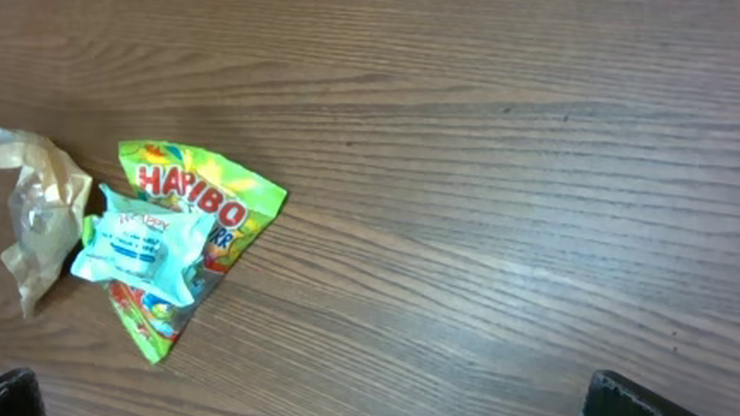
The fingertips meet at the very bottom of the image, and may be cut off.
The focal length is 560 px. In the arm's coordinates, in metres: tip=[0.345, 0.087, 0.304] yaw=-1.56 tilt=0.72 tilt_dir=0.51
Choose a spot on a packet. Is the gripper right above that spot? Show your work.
Packet: pixel (145, 239)
Going straight down, the gripper lands at: (490, 326)
Error right in the image ≈ -0.235 m
Error up in the image ≈ 0.060 m
Image right, in the arm's axes = (cos(yaw), sin(yaw)) = (cos(-1.56), sin(-1.56)) = (0.011, -1.000)
Image up, in the arm's axes = (-sin(yaw), cos(yaw)) = (1.000, 0.011)
Move = error right * image right + error up * image up = -0.235 * (0.011, -1.000) + 0.060 * (1.000, 0.011) = (0.057, 0.236) m
New position = tip + move = (0.345, 0.087) + (0.057, 0.236) = (0.402, 0.323) m
Distance to move = sqrt(0.057^2 + 0.236^2) = 0.243 m
Lined up (within 0.02 m)? 0.243 >= 0.02, so no
